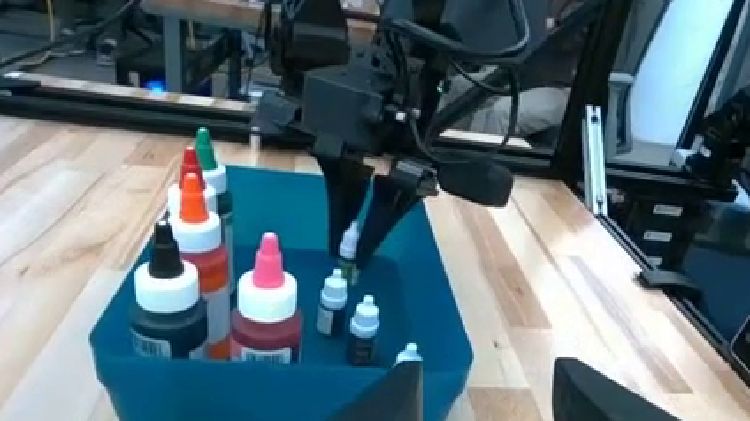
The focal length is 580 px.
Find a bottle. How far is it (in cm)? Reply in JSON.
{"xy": [266, 319], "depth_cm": 27.1}
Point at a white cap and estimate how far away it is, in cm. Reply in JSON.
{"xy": [163, 294], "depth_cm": 26.2}
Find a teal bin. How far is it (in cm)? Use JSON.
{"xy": [195, 405], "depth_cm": 28.2}
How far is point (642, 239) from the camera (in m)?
0.89
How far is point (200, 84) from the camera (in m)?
2.40
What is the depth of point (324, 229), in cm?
51.0
